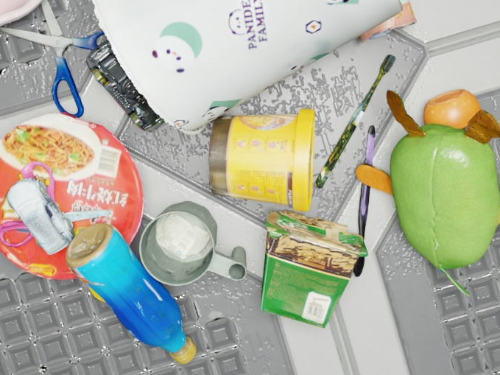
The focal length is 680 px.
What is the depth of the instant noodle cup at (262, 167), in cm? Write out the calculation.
Edge pixels: (208, 160), (313, 160)
True span ~ 12.2 cm
Apparent span = 313 - 208 = 105 px
Distance = focal length * true span / apparent span = 680 * 12.2 / 105 = 79.0 cm
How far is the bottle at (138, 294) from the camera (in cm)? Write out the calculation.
Edge pixels: (78, 233), (192, 360)
True span ~ 19.8 cm
Apparent span = sqrt((192 - 78)**2 + (360 - 233)**2) = 171 px
Distance = focal length * true span / apparent span = 680 * 19.8 / 171 = 78.7 cm
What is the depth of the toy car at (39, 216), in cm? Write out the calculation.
Edge pixels: (16, 182), (65, 247)
True span ~ 9.1 cm
Apparent span = sqrt((65 - 16)**2 + (247 - 182)**2) = 81 px
Distance = focal length * true span / apparent span = 680 * 9.1 / 81 = 76.4 cm
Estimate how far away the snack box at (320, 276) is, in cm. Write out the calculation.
Edge pixels: (266, 226), (367, 254)
True span ~ 12.3 cm
Apparent span = sqrt((367 - 266)**2 + (254 - 226)**2) = 105 px
Distance = focal length * true span / apparent span = 680 * 12.3 / 105 = 79.7 cm
